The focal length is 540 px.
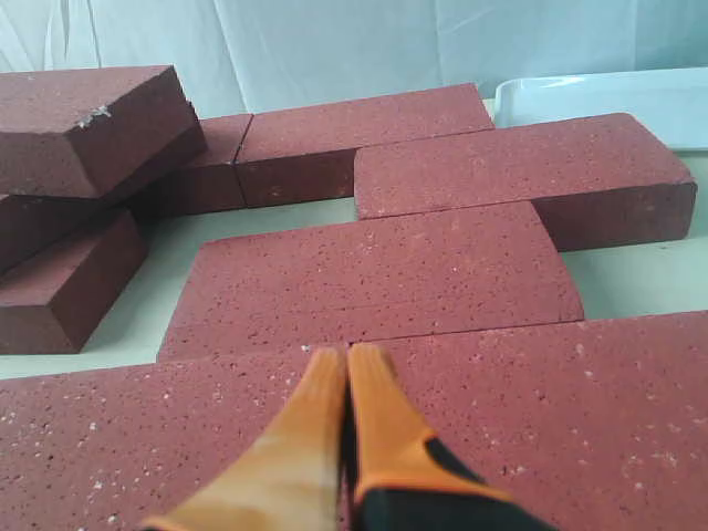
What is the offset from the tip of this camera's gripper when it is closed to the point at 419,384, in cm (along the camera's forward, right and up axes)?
(14.3, 3.3, -3.6)

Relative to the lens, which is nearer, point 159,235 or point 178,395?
point 178,395

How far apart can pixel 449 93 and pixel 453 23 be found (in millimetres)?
151

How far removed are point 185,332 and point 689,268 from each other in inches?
13.08

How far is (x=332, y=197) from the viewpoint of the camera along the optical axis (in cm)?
51.5

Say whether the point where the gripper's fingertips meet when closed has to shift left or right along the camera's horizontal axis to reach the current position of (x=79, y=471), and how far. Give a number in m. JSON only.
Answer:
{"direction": "left", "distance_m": 0.125}

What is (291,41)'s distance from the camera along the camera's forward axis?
0.67 m

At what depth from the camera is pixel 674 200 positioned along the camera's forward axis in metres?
0.38

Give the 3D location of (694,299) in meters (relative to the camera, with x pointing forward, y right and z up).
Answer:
(0.351, 0.217, -0.036)

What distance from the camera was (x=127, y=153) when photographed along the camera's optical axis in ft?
1.27

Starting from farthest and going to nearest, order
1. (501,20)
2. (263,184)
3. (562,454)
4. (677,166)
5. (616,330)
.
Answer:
(501,20), (263,184), (677,166), (616,330), (562,454)

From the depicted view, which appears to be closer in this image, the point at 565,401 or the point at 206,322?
the point at 565,401

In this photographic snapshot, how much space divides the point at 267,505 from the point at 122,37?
0.72 m

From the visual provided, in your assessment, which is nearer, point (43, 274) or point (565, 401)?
point (565, 401)

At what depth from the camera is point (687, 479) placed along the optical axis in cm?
20.9

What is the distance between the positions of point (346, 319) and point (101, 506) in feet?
0.47

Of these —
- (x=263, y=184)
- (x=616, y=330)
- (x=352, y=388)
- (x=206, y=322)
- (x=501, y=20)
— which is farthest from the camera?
(x=501, y=20)

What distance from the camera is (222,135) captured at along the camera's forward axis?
21.64 inches

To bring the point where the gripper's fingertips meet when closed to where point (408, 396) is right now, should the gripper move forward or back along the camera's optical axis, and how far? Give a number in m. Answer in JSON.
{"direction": "forward", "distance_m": 0.138}

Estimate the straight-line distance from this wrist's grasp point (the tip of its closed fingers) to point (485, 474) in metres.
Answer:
0.13

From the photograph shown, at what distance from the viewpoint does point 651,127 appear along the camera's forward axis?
53.7 cm

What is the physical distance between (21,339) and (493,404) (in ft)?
1.08

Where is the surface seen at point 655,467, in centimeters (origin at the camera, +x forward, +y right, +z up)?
(21.5, 11.8, -8.8)

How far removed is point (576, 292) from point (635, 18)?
19.57 inches

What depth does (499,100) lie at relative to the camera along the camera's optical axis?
62.2cm

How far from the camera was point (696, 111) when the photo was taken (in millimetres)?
552

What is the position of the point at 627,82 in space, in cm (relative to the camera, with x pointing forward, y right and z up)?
(62.3, 31.1, 18.2)
